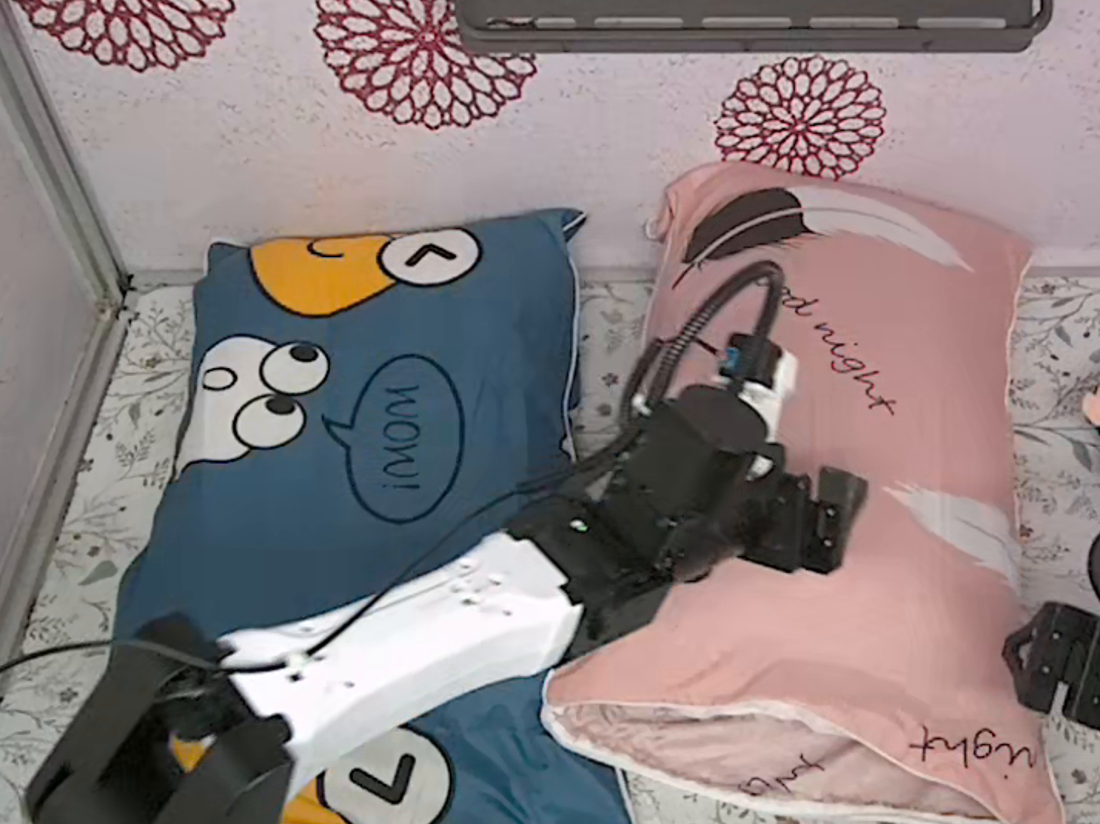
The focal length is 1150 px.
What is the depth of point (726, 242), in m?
1.089
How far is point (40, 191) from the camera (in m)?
1.146
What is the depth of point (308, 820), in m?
0.858
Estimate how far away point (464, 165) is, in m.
1.176
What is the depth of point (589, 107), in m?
1.129
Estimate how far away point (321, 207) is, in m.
1.213
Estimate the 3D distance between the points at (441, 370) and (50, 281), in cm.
45.0
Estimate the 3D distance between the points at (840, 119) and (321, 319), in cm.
54.9
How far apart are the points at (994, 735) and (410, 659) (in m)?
0.491
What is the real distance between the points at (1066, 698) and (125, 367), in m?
0.931
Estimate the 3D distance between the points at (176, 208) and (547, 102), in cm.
41.8
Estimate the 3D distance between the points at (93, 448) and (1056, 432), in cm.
93.0
